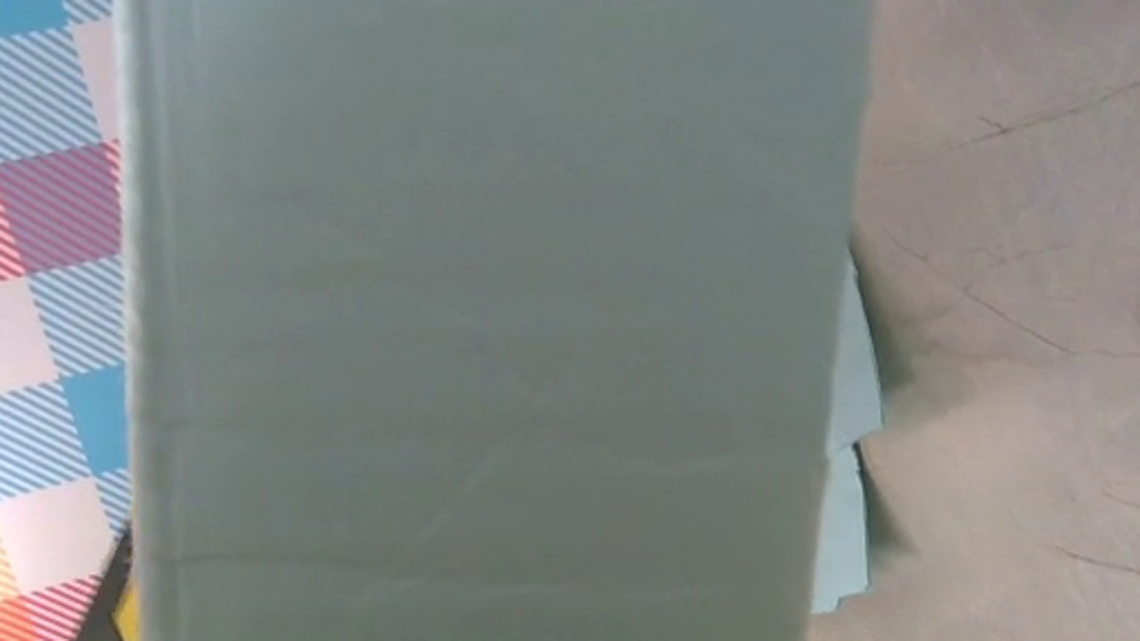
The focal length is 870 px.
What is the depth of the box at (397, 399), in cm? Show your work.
Physical size ≈ 4.2 cm
Opposite edges: (131, 399), (830, 399)
Size in the image = 830 − 131 = 699 px
Depth = focal length × physical size ÷ size in the image = 870 × 4.2 ÷ 699 = 5.2 cm
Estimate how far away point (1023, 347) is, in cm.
20.0
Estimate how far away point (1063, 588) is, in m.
0.207
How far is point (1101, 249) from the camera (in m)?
0.176
